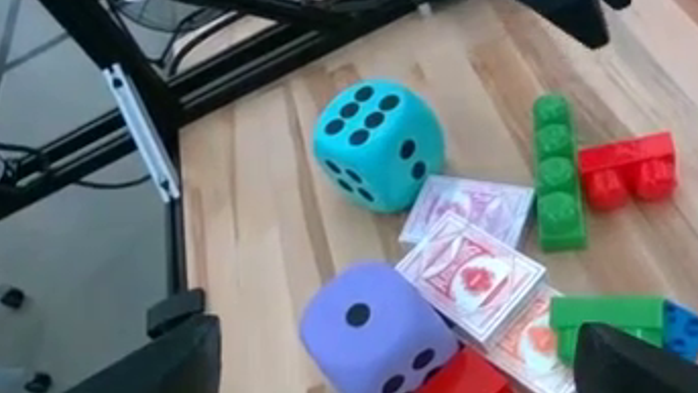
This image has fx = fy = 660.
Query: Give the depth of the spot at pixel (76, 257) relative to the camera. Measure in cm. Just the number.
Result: 200.5
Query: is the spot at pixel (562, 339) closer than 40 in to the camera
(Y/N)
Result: Y
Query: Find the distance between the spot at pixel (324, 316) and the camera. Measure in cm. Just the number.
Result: 42.9
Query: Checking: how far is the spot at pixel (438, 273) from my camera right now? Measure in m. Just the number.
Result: 0.467
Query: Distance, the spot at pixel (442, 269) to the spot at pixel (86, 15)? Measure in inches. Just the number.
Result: 17.1
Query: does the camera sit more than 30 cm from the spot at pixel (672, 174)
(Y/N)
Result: Y
